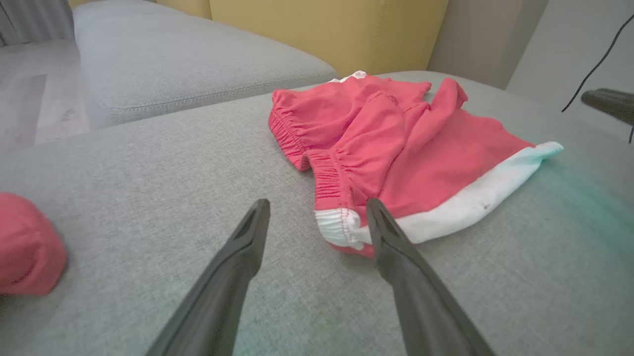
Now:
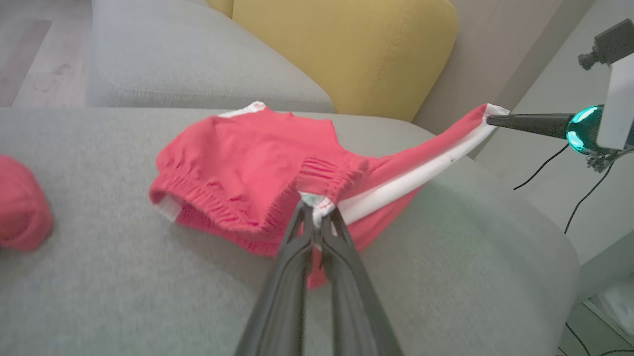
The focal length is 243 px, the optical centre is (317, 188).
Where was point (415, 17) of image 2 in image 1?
out of view
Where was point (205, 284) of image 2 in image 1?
[262, 287]
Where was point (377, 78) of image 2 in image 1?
[379, 31]
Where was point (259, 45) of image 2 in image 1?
[246, 35]
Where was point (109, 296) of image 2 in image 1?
[150, 327]
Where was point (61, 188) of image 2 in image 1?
[71, 214]
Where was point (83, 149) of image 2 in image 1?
[89, 169]
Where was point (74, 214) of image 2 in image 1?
[90, 239]
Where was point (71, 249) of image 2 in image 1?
[93, 280]
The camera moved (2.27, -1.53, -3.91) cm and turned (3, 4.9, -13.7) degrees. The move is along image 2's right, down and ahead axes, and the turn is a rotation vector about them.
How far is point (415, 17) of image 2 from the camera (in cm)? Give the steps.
Match in image 1: out of view, so can't triangulate
Depth by eye ≈ 58.9 cm
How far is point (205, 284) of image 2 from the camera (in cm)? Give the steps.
Match in image 1: (262, 287)
Lens distortion: small
With the camera's turn undone = (262, 287) rotated by (-3, -4.9, 13.7) degrees = (214, 286)
Shift in x = 214 − 205 = 9 px, too small to triangulate
Depth by eye ≈ 15.8 cm
